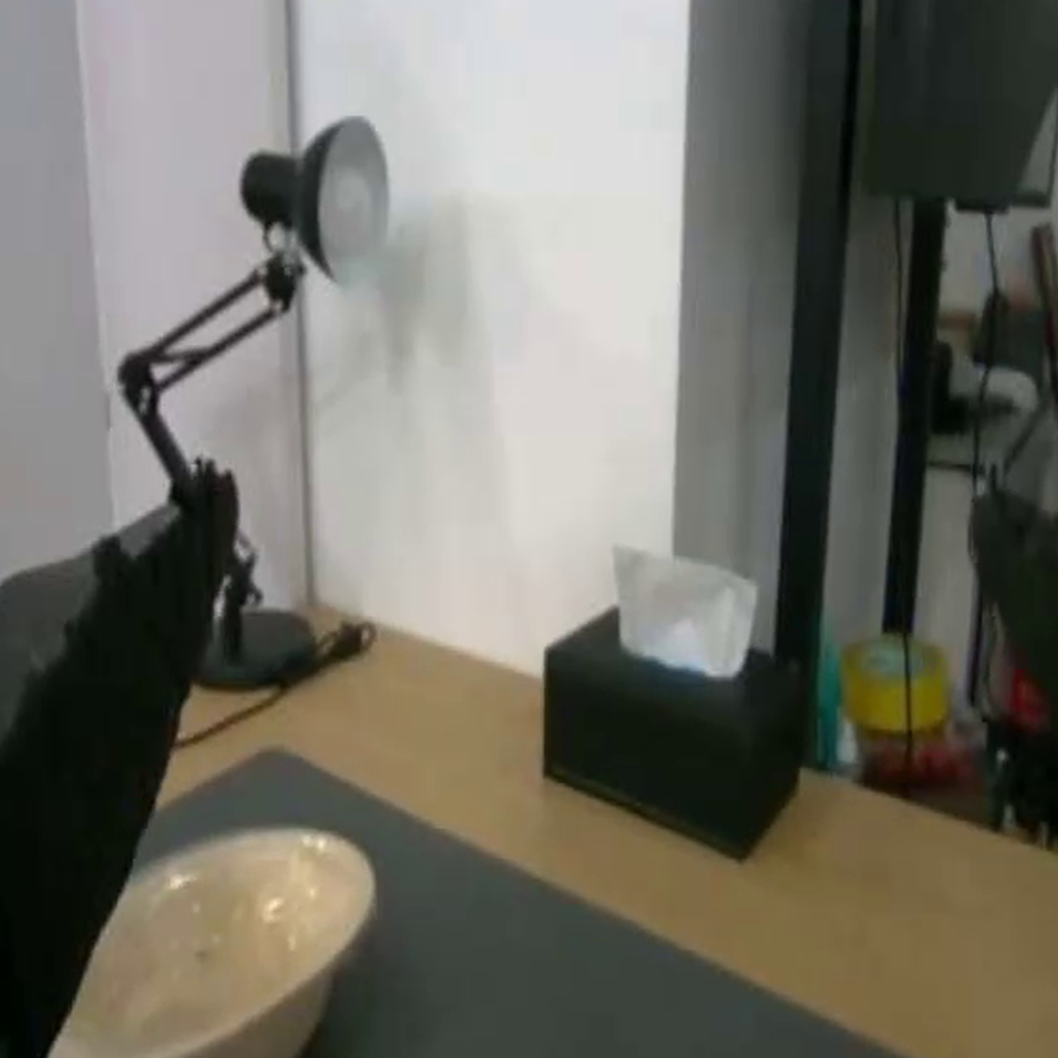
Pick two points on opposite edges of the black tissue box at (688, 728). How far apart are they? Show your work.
Actual size ≈ 22.9 cm
Edge pixels: (544, 667), (796, 775)
Size in the image = sqrt((796 - 544)^2 + (775 - 667)^2) = 274 px
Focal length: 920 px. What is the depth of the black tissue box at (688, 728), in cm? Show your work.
Distance from the camera = focal length * actual size / size in the image = 920 * 22.9 / 274 = 76.9 cm
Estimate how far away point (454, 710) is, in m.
0.958
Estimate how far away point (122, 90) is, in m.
1.265
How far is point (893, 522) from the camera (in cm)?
137.9
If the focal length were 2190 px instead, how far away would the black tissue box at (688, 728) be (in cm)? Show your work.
Distance from the camera = focal length * actual size / size in the image = 2190 * 22.9 / 274 = 183.0 cm
